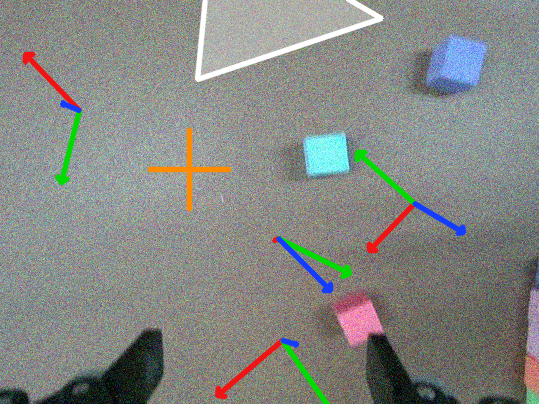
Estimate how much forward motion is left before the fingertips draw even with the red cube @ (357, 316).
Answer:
about 393 mm
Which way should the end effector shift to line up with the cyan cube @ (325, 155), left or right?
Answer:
right
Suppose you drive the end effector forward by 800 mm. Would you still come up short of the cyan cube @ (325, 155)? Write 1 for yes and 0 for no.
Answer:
0
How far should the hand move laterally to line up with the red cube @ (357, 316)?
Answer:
right by 126 mm
